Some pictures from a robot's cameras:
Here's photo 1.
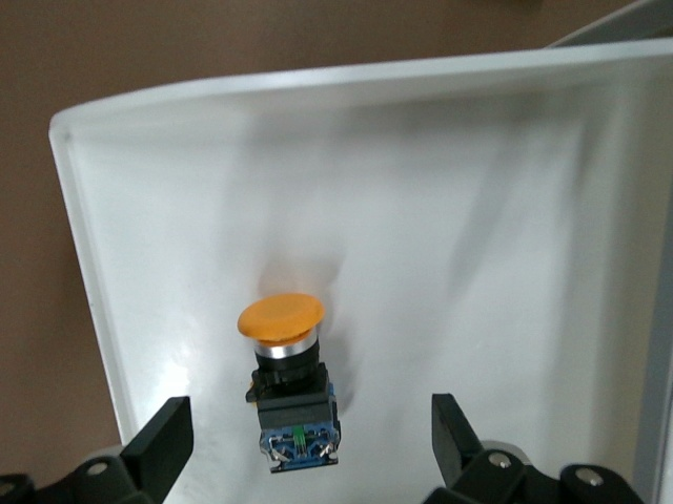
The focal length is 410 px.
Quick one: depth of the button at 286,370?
6.8 inches
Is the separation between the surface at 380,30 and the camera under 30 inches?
yes
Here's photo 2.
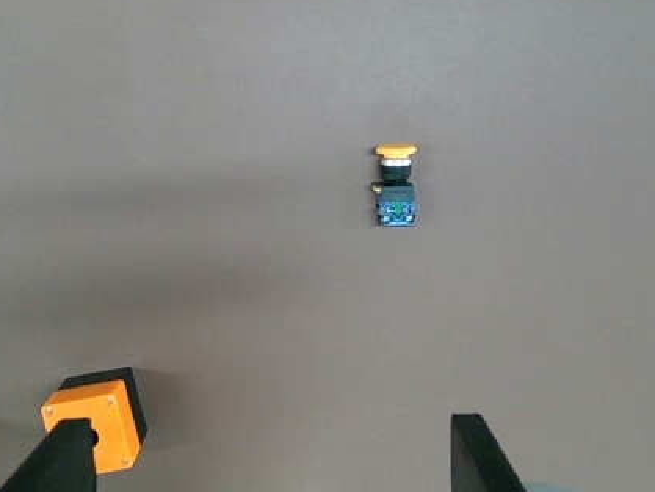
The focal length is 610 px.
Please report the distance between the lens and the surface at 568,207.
24.0 inches
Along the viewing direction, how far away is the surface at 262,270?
24.0 inches
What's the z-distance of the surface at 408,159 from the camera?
22.3 inches
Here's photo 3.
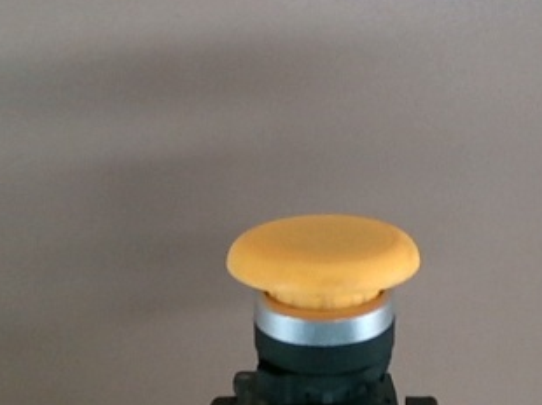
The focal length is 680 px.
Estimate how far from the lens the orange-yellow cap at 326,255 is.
5.1 inches
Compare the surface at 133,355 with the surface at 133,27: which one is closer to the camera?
the surface at 133,27
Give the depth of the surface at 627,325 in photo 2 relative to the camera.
25.2 inches
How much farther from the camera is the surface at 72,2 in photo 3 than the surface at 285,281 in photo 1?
5.8 inches
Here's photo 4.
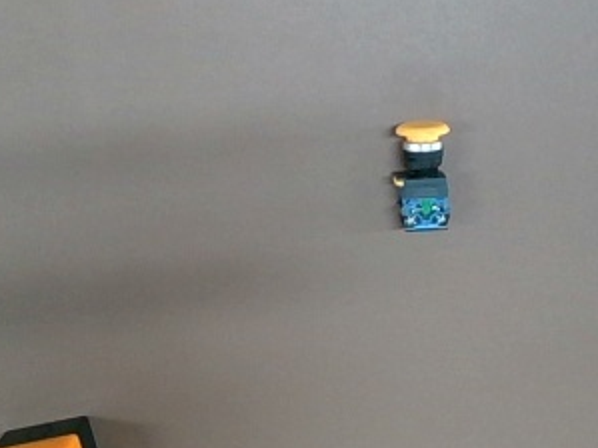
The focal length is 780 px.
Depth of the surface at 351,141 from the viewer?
22.7 inches
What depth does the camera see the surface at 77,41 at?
22.1 inches
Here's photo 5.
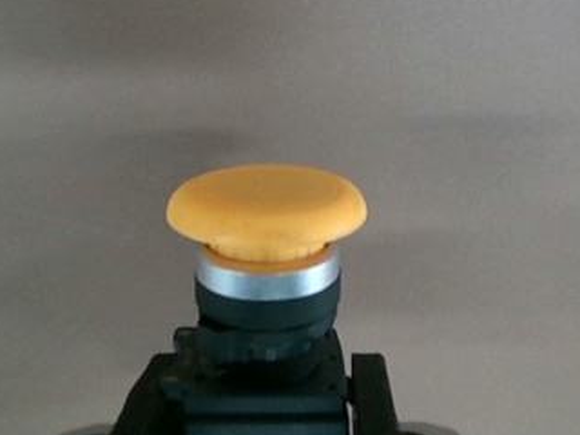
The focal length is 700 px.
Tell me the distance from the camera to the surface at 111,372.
9.3 inches
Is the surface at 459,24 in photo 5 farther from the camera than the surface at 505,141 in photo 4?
no
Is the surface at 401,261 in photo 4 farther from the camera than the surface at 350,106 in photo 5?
yes
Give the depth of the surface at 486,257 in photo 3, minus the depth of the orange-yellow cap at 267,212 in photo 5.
9.3 inches
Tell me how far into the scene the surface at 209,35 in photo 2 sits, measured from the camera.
21.9 inches
